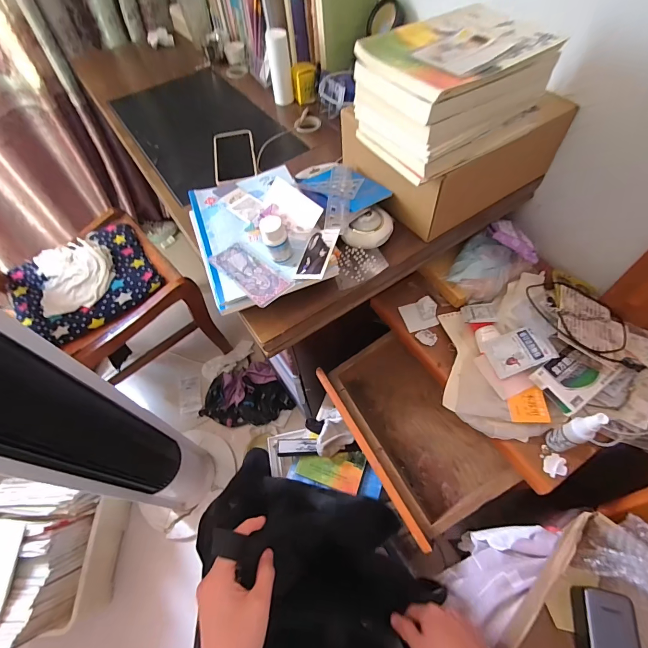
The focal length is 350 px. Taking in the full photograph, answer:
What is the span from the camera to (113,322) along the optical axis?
981 mm

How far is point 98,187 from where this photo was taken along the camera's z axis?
150.6 centimetres

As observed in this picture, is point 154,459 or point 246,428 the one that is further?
point 246,428

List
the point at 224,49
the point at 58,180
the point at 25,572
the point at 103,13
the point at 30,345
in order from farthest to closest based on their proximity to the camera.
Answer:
1. the point at 58,180
2. the point at 103,13
3. the point at 224,49
4. the point at 25,572
5. the point at 30,345

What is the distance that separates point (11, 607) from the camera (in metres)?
0.760

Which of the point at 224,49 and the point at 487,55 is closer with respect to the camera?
the point at 487,55

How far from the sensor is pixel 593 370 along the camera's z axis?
550 mm

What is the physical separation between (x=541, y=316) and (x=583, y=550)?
13.43 inches

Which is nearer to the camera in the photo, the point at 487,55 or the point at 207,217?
the point at 487,55

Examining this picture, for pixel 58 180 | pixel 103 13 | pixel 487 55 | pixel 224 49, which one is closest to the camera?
pixel 487 55

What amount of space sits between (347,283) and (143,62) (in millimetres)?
1268

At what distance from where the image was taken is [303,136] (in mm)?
772

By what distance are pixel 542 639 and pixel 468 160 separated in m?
0.653

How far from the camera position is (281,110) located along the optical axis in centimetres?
87.4

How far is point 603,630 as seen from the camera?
0.437m

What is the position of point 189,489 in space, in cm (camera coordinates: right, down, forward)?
(-41.4, 51.0, 108.4)

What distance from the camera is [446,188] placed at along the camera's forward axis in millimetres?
493

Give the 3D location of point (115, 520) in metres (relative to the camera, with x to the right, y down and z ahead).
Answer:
(-0.601, 0.566, 1.018)

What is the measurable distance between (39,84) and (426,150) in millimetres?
1450

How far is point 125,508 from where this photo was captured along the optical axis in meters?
1.059

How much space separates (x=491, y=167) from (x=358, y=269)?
0.826ft

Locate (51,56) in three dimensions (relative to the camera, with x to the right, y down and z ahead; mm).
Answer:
(-864, -847, 1118)

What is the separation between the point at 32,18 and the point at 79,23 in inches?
6.58
